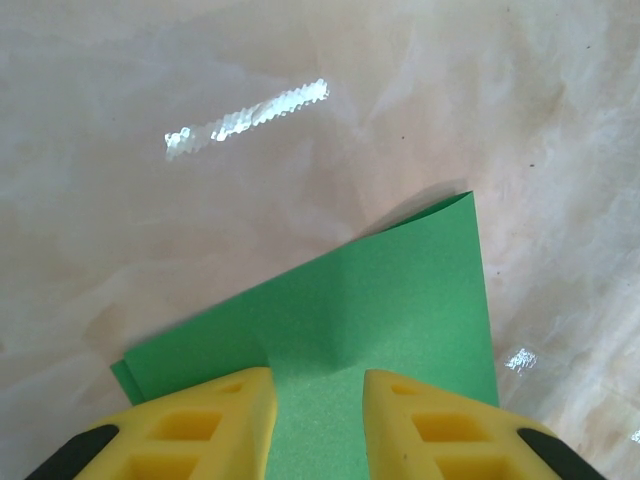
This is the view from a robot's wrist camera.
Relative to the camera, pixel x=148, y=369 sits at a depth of 77 mm.
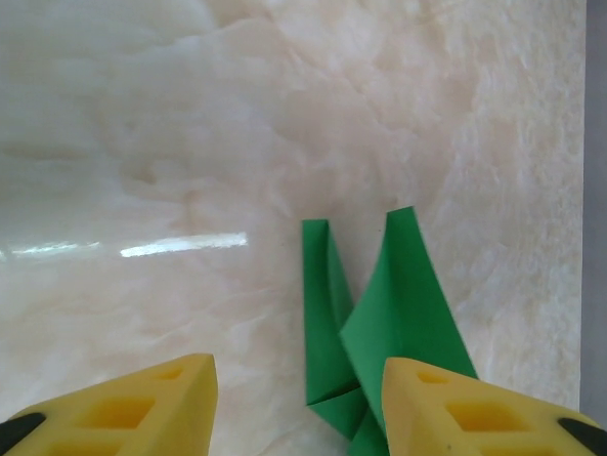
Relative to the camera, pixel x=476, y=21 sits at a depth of 314 mm.
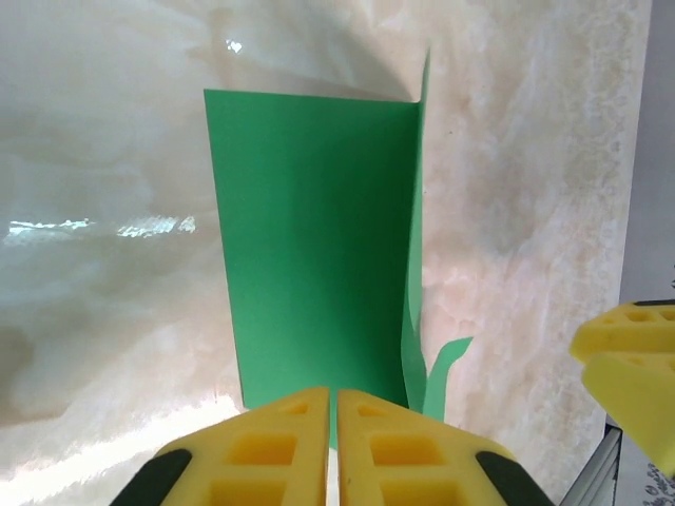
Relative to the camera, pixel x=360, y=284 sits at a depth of 167 mm.
